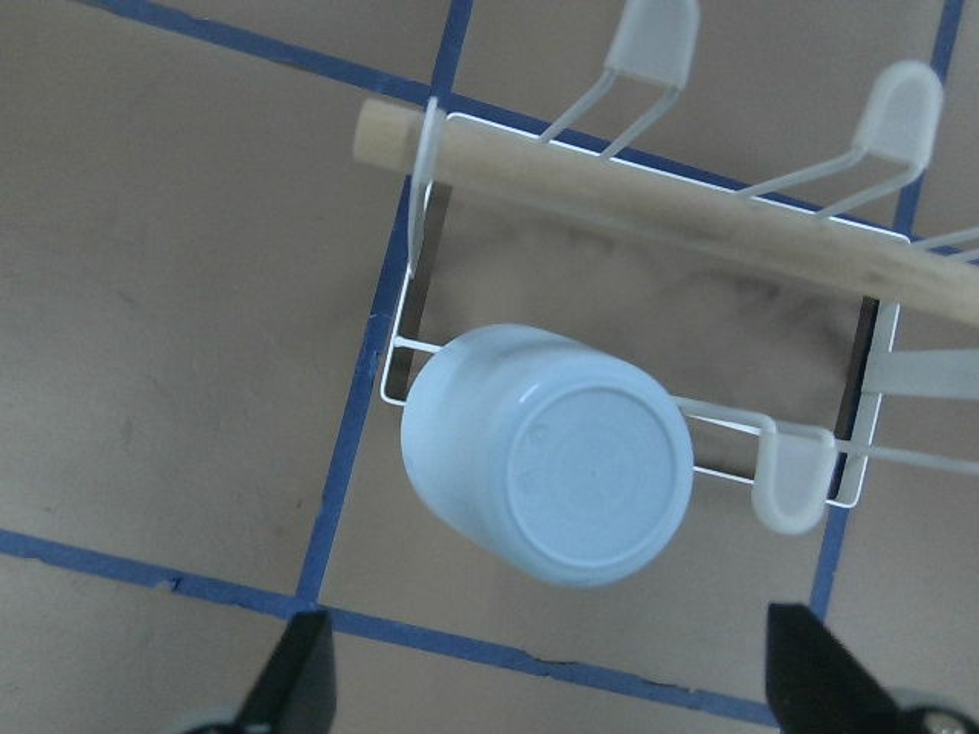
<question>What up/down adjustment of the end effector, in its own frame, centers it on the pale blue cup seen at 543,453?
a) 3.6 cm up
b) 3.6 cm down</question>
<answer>a) 3.6 cm up</answer>
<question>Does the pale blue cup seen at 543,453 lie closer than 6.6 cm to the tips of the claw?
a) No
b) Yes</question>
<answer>b) Yes</answer>
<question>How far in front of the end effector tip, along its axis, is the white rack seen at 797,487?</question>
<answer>2.3 cm.</answer>
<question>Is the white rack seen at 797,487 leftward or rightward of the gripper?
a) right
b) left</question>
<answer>a) right</answer>
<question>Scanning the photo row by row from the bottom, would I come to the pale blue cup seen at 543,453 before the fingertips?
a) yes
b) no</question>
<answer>b) no</answer>
